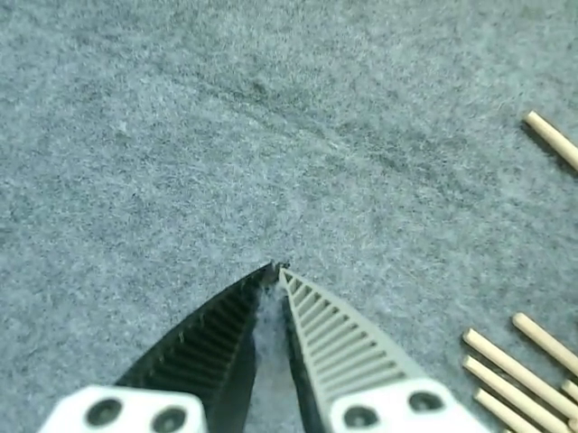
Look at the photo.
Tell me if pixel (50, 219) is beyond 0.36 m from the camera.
no
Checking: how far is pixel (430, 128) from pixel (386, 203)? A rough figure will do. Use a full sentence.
Going straight from pixel (430, 128) to pixel (386, 203) covers 0.03 m.
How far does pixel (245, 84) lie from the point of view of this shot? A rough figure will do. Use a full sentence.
Seen from the camera, pixel (245, 84) lies at a depth of 0.17 m.
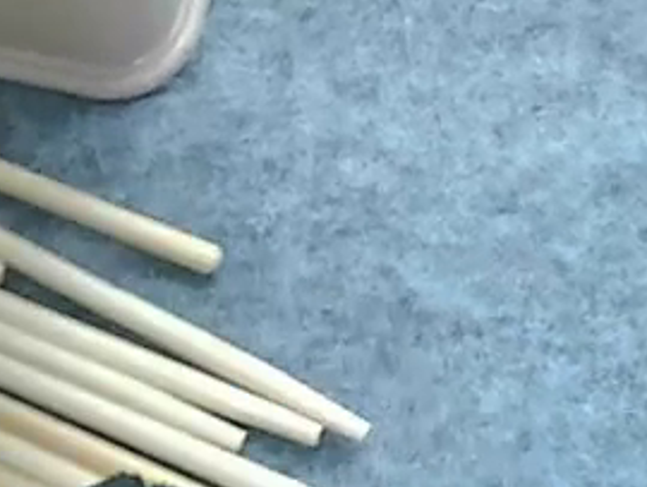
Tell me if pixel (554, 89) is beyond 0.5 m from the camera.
no
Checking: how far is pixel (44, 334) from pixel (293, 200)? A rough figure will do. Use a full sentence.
Going straight from pixel (44, 334) to pixel (293, 200) covers 0.06 m.
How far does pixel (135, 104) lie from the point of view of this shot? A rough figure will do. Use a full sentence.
Seen from the camera, pixel (135, 104) lies at a depth of 0.22 m.
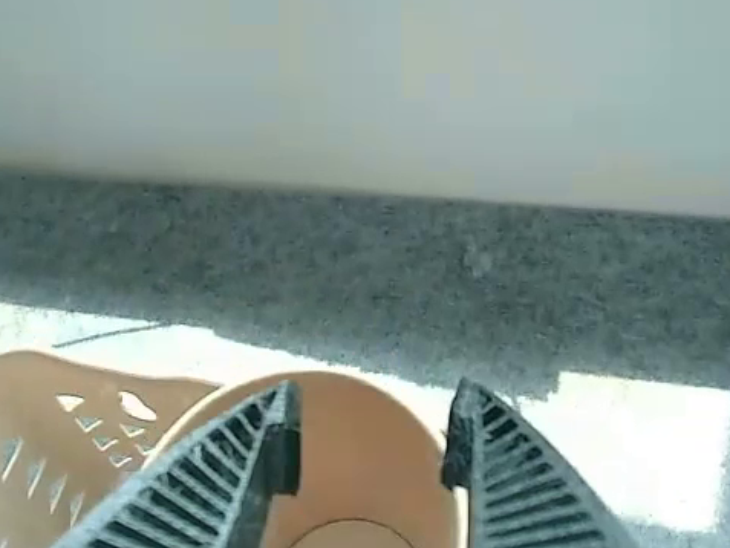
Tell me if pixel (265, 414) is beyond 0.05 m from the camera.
yes
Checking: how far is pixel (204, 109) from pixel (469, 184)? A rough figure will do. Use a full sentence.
Going straight from pixel (204, 109) to pixel (469, 184) covers 0.16 m.
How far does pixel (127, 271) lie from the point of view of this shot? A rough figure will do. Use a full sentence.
Seen from the camera, pixel (127, 271) lies at a depth of 0.41 m.
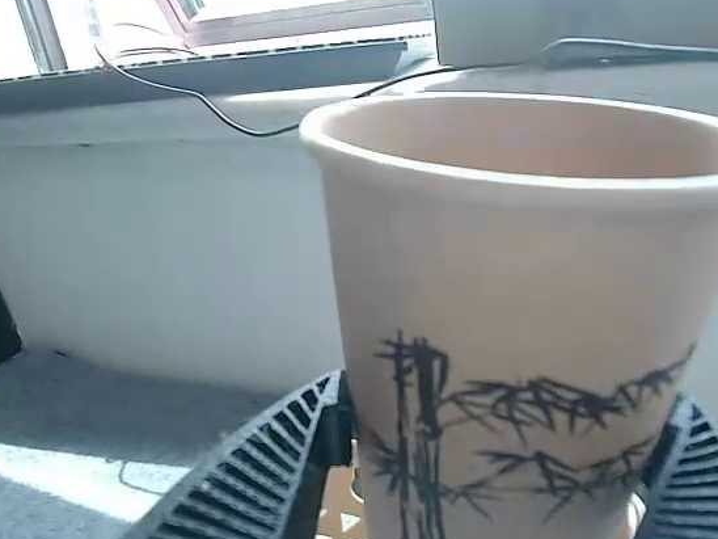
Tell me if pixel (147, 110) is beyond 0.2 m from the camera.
yes
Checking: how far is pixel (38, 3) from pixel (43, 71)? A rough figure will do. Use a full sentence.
Going straight from pixel (38, 3) to pixel (43, 71) covers 0.07 m.
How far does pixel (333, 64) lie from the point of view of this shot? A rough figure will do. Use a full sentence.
Seen from the camera, pixel (333, 64) lies at a depth of 0.39 m.
